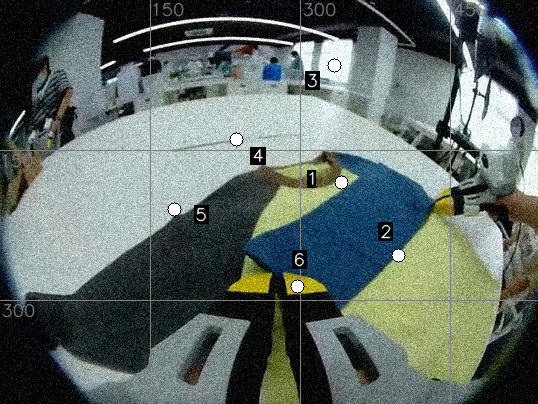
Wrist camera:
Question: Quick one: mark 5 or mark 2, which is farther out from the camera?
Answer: mark 5

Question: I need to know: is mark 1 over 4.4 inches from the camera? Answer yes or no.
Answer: Yes

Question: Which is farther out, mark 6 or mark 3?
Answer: mark 3

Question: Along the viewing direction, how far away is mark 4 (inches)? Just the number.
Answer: 13.5

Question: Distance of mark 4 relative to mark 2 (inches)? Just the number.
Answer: 13.4

